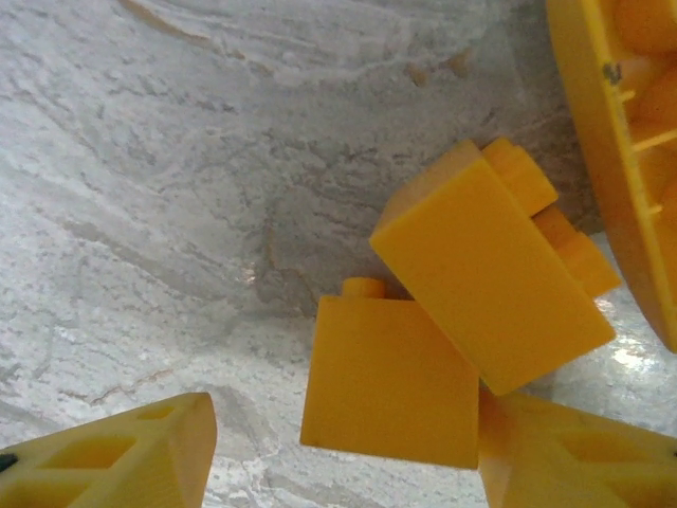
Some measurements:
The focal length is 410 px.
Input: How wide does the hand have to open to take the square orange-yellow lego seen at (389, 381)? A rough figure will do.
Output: Approximately 3 centimetres.
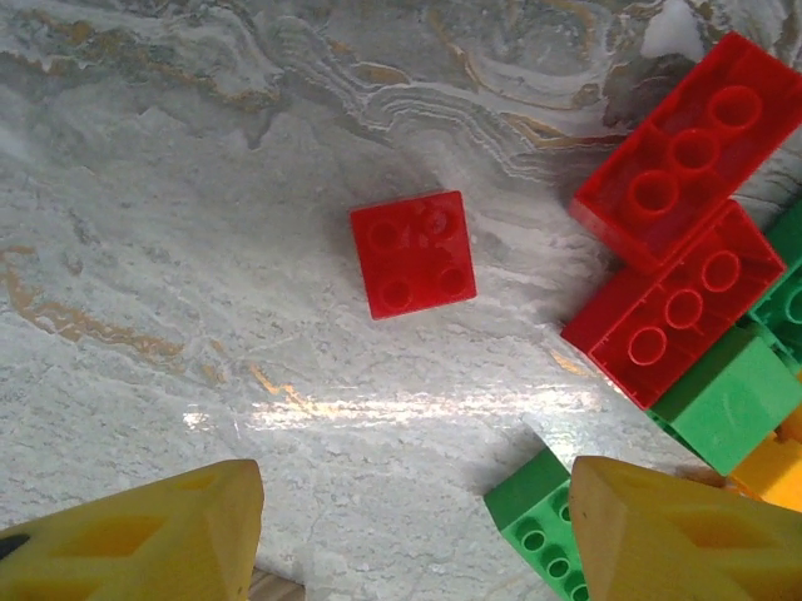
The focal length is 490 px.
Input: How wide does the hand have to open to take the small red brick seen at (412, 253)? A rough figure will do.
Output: Approximately 3 centimetres.
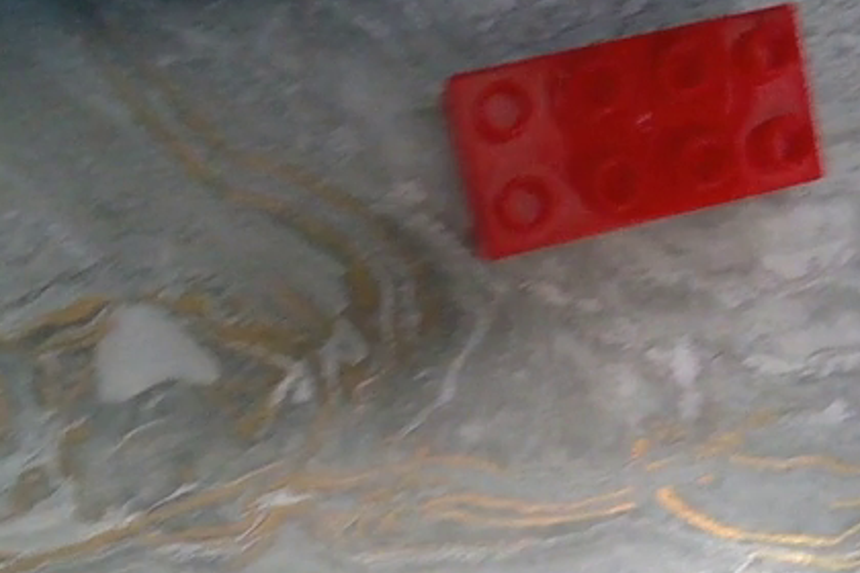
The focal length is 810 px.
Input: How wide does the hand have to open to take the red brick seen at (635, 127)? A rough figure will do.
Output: Approximately 3 centimetres.
